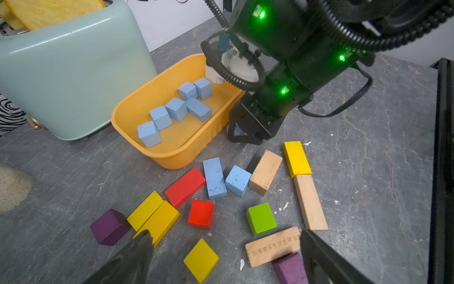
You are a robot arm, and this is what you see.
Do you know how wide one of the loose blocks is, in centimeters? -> Just about 3.2 centimeters.
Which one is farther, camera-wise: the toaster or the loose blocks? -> The more distant is the toaster.
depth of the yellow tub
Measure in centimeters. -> About 23.1 centimeters.
